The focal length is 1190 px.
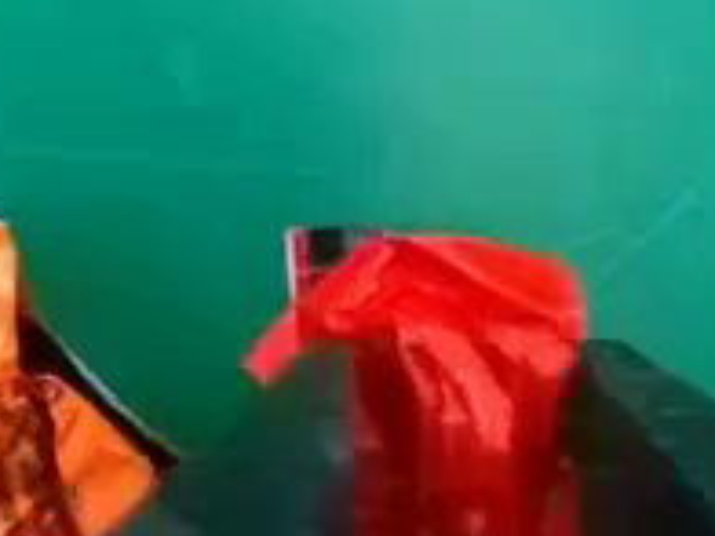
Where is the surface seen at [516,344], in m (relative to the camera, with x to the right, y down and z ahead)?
(0.013, 0.006, 0.100)

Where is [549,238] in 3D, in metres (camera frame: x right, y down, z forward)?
(0.019, -0.003, 0.118)

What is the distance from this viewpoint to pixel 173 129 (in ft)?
0.372

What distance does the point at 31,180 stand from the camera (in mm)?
112

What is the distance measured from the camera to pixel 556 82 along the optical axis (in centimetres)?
11.7

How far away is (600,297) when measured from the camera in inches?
4.69

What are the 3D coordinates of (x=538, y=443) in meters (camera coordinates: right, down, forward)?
(0.015, 0.014, 0.100)

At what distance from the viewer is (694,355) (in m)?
0.121

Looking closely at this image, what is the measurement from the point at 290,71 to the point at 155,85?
13 mm

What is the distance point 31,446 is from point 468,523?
0.037 metres

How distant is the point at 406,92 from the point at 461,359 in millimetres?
29

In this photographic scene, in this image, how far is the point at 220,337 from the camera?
0.115 meters

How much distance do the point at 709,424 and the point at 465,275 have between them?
25 millimetres

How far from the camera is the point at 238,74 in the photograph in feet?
0.373

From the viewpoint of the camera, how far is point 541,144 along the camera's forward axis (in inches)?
4.62

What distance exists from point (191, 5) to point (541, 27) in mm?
34

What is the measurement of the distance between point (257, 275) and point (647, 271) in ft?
0.128

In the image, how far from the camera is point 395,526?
0.099 m
